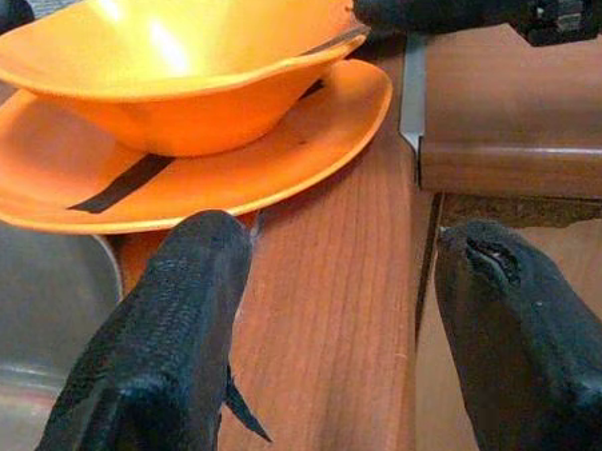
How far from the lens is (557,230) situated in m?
0.341

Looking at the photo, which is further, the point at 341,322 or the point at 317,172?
the point at 317,172

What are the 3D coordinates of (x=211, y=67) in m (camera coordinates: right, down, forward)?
(-0.056, -0.099, 0.332)

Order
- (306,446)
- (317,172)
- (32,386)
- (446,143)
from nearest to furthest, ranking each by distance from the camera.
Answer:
(306,446), (317,172), (446,143), (32,386)

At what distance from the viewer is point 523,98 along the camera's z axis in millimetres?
335

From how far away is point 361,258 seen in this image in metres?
0.224

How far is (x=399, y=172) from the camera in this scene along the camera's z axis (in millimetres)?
271

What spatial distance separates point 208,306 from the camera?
71 mm

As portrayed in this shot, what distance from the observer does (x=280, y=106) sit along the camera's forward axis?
0.250 meters

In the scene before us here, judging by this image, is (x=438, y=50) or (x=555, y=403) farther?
(x=438, y=50)

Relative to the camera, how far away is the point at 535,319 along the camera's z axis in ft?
0.226

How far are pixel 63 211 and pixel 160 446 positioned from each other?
7.20 inches

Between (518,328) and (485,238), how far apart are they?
23 millimetres

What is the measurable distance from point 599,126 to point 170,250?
30.2 centimetres

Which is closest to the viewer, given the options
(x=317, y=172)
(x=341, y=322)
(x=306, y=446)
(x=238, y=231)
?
(x=238, y=231)

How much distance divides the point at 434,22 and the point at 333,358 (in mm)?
138

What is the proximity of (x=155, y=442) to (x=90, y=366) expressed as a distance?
1.2cm

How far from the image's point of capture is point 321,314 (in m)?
0.200

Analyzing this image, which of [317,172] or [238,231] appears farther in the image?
[317,172]

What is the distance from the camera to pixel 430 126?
311 mm

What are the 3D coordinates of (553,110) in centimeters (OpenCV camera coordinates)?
(15.2, -7.0, 32.2)

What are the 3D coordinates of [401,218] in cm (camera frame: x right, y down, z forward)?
(4.5, -0.3, 24.4)

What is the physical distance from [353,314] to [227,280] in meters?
0.121
